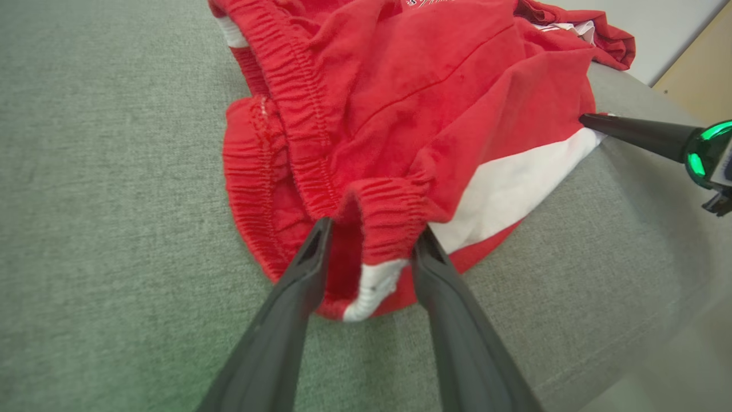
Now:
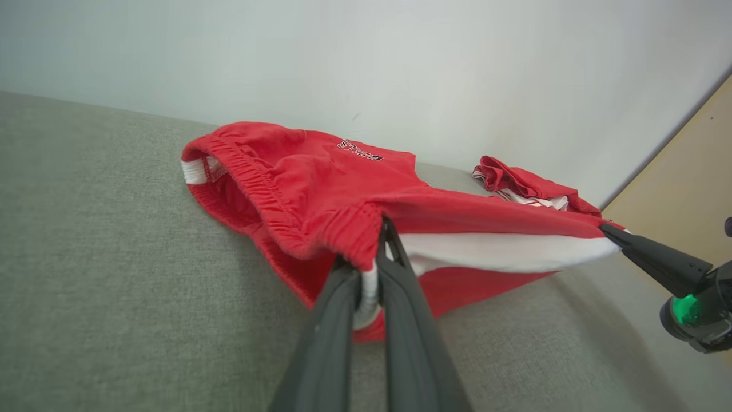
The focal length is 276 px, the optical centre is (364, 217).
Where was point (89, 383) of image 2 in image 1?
[112, 78]
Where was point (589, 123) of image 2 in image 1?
out of view
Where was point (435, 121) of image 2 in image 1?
out of view
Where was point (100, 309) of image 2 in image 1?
[118, 49]
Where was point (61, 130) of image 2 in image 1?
out of view
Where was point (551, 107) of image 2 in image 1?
out of view
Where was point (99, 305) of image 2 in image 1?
[117, 48]
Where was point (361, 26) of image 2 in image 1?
out of view
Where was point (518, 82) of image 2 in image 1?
out of view
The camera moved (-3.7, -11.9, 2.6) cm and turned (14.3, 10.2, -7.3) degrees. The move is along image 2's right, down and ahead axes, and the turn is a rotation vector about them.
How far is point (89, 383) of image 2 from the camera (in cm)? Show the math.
In image 1: (112, 78)
Lens distortion: too large to triangulate
Estimated depth ≈ 9.8 cm
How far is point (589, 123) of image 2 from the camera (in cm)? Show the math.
In image 1: out of view, so can't triangulate
Estimated depth ≈ 70.1 cm
